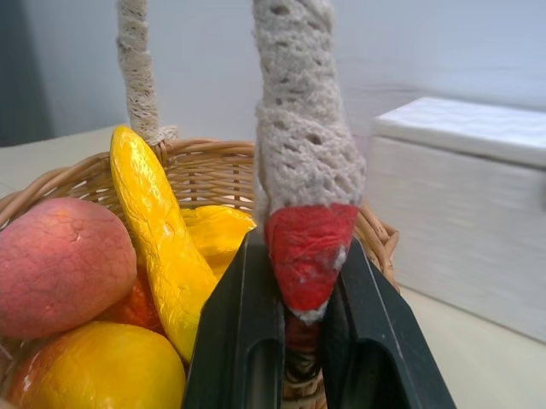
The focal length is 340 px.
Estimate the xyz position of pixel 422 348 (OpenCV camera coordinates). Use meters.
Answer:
(0.027, 0.025, 0.058)

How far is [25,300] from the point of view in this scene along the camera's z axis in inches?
5.27

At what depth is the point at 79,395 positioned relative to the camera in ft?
0.40

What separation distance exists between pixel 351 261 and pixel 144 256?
0.14 m

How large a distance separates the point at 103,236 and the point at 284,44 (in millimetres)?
142

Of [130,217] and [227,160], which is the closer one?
[130,217]

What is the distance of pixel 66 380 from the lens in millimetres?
126

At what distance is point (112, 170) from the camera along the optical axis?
20.6 centimetres

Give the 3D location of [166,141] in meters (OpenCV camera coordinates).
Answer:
(-0.073, -0.045, 0.242)

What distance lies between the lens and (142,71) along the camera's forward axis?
205 mm

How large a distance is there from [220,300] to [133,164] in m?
0.17

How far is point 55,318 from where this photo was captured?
14.2cm

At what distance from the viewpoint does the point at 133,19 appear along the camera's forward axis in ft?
0.58

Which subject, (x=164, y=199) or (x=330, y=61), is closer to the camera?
(x=330, y=61)

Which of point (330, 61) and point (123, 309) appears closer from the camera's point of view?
point (330, 61)

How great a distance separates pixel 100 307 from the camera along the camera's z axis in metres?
0.16

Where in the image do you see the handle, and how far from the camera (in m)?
(306, 256), 0.059 m

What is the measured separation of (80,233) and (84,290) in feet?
0.09
